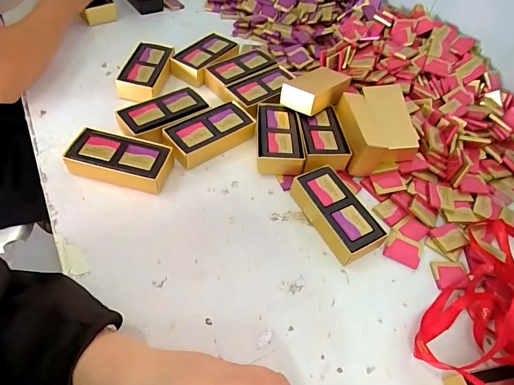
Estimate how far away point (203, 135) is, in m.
0.45
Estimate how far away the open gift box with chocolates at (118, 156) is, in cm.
42.5
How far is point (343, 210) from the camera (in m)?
0.39
